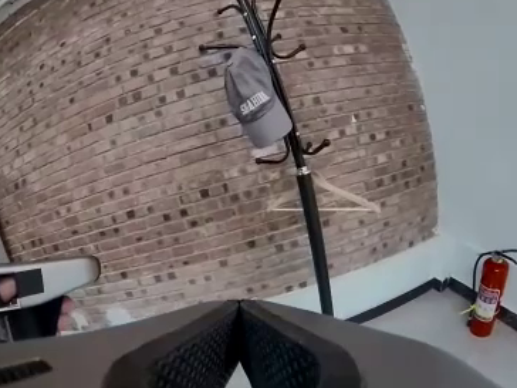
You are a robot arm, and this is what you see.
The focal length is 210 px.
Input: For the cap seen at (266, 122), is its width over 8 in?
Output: no
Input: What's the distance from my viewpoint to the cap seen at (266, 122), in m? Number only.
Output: 0.545
